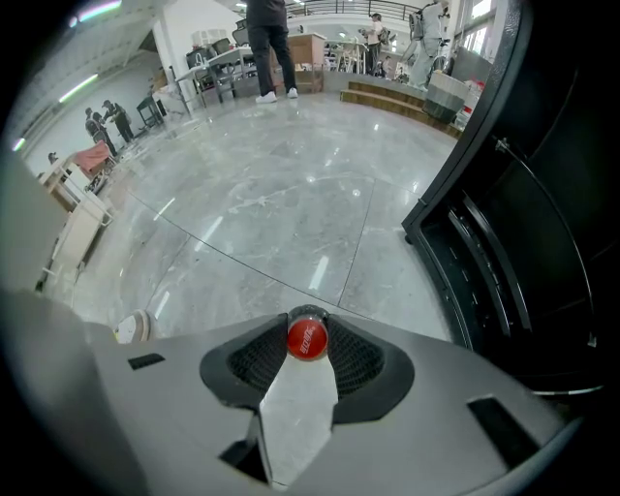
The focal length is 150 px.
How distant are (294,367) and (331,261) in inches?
8.51

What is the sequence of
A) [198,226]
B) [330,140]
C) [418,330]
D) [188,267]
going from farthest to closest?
[330,140]
[198,226]
[188,267]
[418,330]

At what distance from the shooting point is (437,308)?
0.25 metres

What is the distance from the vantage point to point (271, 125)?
71.0cm

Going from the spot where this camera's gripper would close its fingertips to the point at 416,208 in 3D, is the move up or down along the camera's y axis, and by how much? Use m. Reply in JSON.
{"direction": "up", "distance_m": 0.129}

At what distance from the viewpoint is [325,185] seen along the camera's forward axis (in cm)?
42.0

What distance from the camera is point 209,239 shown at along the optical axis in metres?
0.33

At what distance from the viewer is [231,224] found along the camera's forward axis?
354mm

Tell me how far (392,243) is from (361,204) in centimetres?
13.5

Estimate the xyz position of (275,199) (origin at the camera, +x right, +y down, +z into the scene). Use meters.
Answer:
(-0.097, -0.128, 0.394)

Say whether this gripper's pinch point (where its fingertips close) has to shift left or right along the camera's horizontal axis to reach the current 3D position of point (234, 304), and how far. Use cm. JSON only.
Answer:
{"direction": "left", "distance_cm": 14.3}

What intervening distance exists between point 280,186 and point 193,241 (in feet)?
0.96

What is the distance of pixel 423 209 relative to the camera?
9.68 inches

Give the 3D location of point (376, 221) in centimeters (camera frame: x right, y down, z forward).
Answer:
(17.2, -6.1, 35.6)

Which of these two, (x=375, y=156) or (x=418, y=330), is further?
(x=375, y=156)

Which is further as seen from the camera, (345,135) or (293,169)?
(345,135)

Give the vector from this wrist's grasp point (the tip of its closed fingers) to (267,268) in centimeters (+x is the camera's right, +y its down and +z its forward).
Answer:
(-8.1, -0.2, 19.0)

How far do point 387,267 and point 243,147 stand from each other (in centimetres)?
74.3

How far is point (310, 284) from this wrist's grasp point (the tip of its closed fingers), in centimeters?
17.7

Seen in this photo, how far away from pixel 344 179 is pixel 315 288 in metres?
0.35

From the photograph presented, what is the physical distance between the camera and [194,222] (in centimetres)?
36.0

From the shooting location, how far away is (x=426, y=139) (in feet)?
2.44

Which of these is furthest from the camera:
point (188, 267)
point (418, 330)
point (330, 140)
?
point (330, 140)

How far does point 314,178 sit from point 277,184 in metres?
0.12

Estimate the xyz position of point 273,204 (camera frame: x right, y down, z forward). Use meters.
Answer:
(-0.099, -0.109, 0.383)

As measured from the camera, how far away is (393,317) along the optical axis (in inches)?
9.68

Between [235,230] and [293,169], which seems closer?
[235,230]
